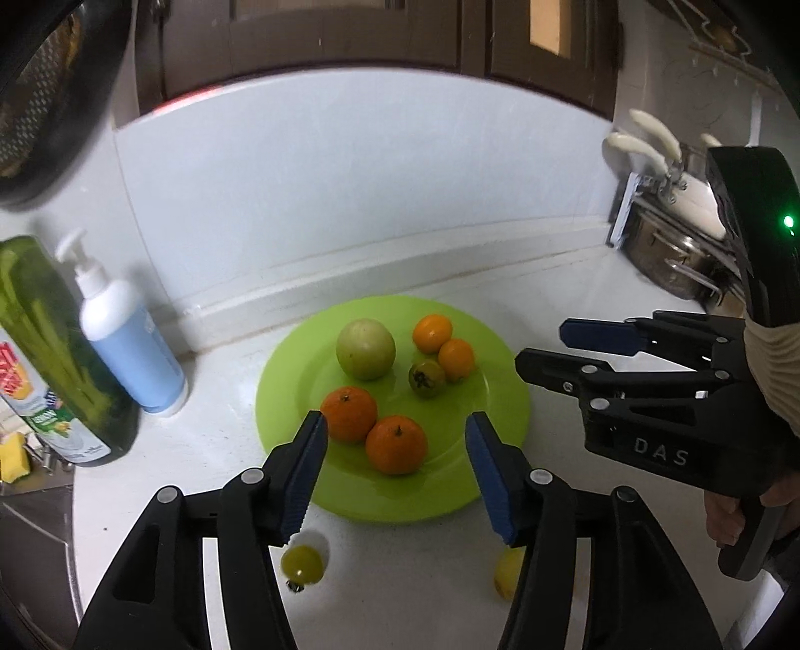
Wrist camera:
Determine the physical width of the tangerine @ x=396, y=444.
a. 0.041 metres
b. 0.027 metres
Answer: a. 0.041 metres
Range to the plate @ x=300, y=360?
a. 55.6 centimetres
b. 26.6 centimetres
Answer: b. 26.6 centimetres
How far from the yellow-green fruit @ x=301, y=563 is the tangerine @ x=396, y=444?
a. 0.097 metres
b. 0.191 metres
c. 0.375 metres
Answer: a. 0.097 metres
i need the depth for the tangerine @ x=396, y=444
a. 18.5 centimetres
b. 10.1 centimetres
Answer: a. 18.5 centimetres
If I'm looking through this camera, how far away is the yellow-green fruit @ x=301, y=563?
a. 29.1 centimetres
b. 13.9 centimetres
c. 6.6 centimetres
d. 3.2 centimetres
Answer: b. 13.9 centimetres
